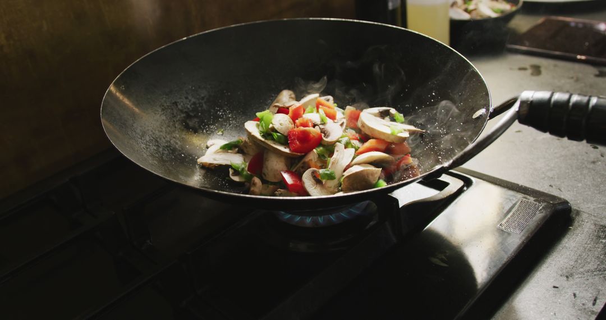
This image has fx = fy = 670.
I'm curious how wide the diced tomato located at (303, 139) is. In m, please. Answer in JSON.
Answer:
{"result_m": 0.029}
Tell which of the sliced mushroom located at (384, 126) and the burner cap located at (327, 217) is physically bigger. Answer in JSON.
Answer:
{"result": "burner cap"}
How long is the wok rim located at (300, 199) physically (m)? Answer in JSON.
Answer:
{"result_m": 0.266}
How far away from the viewer does the burner cap located at (327, 217) sit (m)? Answer in JSON.
Answer:
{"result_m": 0.568}
